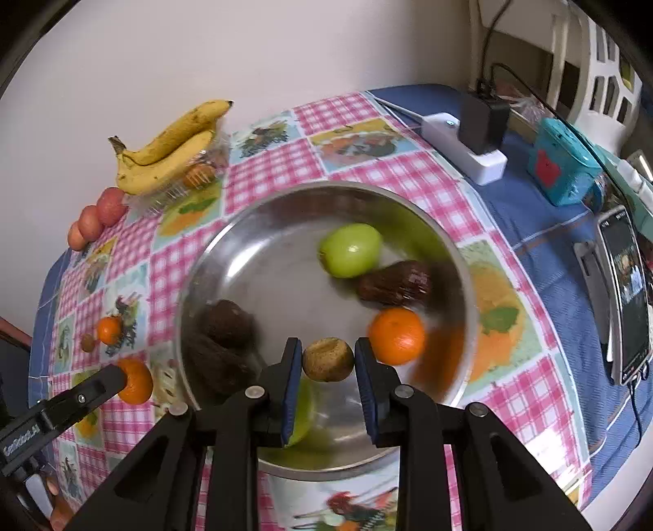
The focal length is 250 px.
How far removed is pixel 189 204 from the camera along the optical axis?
0.304 m

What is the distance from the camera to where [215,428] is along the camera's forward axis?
0.213 feet

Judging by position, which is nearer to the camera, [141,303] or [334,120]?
[141,303]

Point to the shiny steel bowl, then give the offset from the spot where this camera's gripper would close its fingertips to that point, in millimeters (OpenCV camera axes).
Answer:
(228,253), offset (-91, -62, 92)

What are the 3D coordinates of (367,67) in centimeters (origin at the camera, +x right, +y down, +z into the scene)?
(7.7, -39.1, 33.1)

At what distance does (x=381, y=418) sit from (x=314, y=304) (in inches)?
5.34

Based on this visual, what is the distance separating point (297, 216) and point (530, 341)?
23.4 centimetres

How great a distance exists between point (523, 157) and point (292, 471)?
16.65 inches

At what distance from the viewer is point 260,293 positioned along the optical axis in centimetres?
21.6

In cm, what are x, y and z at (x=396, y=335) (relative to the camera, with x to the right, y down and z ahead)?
(4.4, 3.3, 14.7)

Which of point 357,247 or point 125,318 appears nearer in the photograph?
point 357,247

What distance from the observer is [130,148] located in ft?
1.100

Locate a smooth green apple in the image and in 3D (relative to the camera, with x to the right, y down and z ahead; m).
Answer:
(350,250), at (0.018, -0.022, 0.178)

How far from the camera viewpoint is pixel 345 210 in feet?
0.717

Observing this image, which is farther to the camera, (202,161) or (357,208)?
(202,161)

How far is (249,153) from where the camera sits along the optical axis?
1.095 ft

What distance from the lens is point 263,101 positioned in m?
0.354

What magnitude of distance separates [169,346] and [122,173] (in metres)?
0.277

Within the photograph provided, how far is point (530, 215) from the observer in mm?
188

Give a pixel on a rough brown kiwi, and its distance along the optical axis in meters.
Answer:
(328,359), 0.116 meters
